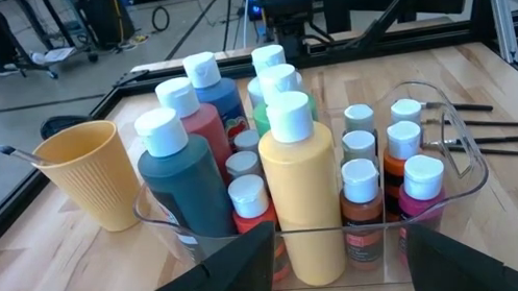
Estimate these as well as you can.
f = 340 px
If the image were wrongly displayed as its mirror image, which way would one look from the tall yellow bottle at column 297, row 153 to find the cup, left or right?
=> Right
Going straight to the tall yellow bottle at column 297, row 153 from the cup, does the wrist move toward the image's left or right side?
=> Right
